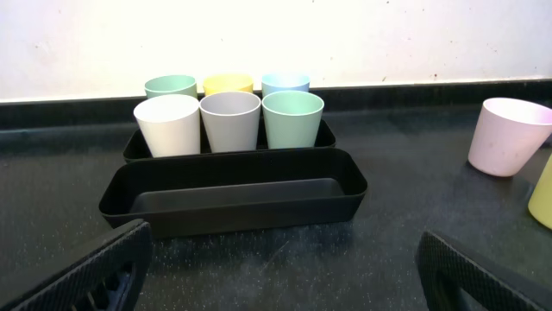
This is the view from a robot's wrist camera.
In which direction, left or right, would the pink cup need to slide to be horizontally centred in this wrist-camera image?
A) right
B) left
B

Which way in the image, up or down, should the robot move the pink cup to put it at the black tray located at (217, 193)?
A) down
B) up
A

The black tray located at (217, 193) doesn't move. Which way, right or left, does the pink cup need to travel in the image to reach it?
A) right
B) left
B

